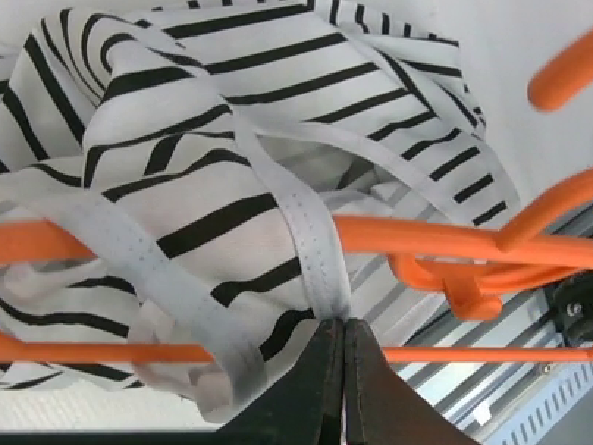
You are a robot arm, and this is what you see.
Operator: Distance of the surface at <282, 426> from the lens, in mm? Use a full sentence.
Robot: The surface at <282, 426> has a depth from the camera of 79 millimetres.
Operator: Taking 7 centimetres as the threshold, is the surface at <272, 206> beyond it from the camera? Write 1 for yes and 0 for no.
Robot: 1
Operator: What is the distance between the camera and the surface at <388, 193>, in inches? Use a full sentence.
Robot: The surface at <388, 193> is at a depth of 12.2 inches.
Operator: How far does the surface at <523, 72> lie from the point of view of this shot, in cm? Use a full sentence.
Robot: The distance between the lens and the surface at <523, 72> is 43.2 centimetres.
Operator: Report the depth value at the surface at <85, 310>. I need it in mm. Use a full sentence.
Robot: Looking through the camera, the surface at <85, 310> is about 223 millimetres away.
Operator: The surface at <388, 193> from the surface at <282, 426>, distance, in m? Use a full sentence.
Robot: The segment joining the surface at <388, 193> and the surface at <282, 426> has a length of 0.242 metres.
